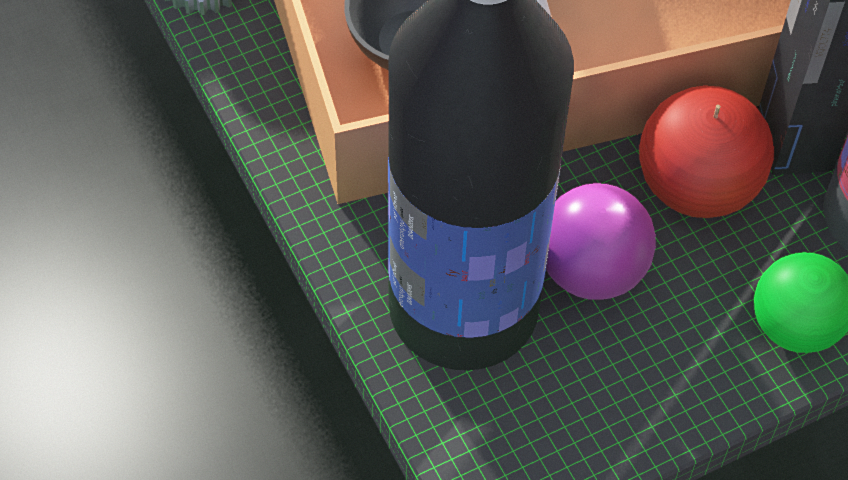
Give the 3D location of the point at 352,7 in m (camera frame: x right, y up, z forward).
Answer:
(-0.045, 0.145, 1.124)

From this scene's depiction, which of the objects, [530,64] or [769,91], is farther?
[769,91]

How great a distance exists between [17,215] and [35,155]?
82mm

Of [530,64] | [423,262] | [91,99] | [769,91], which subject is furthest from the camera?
[91,99]

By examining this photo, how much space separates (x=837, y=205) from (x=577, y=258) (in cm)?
16.9

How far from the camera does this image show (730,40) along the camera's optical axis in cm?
106.1

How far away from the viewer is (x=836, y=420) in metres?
1.921

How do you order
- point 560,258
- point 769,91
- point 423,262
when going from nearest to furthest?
point 423,262, point 560,258, point 769,91

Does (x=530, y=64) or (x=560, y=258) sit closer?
(x=530, y=64)

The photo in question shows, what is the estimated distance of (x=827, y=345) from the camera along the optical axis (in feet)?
3.318

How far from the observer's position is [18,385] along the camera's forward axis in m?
1.927

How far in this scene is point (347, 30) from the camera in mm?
1150

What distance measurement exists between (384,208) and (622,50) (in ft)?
0.626

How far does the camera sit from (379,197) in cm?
108.9

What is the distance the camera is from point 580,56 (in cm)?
114.3

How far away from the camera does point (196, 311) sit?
197.7cm

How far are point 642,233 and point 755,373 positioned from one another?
0.106 m

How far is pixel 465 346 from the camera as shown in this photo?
1005mm

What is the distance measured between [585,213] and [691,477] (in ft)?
0.530

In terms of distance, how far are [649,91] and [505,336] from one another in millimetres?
183

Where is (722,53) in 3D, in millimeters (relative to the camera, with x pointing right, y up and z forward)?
(176, 110, 1066)

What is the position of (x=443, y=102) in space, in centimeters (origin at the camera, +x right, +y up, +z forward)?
(0.9, 6.3, 82.5)

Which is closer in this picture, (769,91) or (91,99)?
(769,91)
